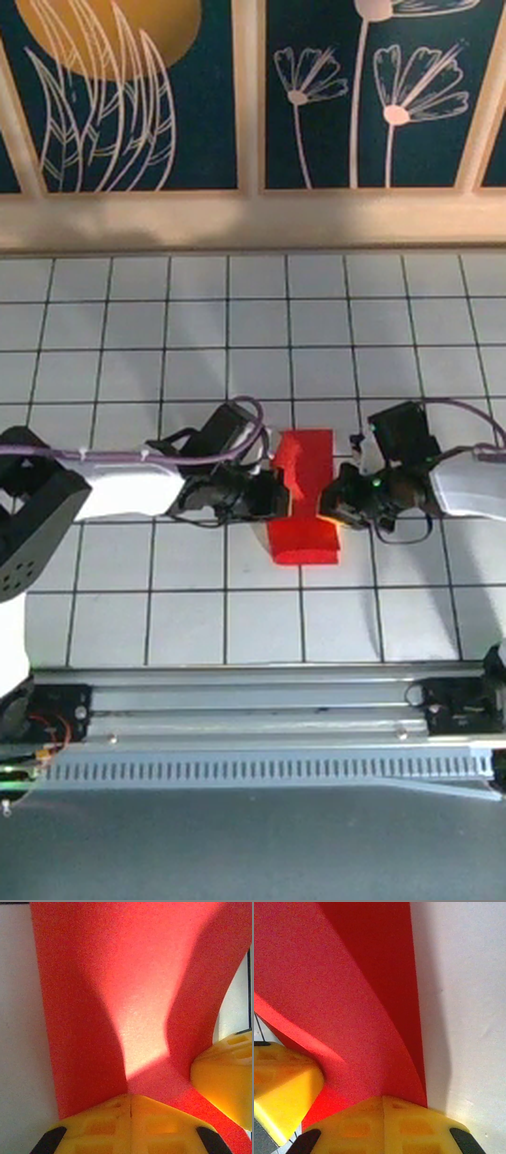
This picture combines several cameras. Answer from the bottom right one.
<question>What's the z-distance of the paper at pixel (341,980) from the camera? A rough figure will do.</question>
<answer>0.08 m</answer>
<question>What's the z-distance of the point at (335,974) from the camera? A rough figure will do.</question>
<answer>0.08 m</answer>
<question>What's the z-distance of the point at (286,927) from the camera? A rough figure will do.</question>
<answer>0.09 m</answer>
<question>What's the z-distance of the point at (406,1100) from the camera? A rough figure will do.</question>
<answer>0.08 m</answer>
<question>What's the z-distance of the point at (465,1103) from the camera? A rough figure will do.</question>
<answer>0.07 m</answer>
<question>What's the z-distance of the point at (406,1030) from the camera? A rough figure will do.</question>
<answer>0.07 m</answer>
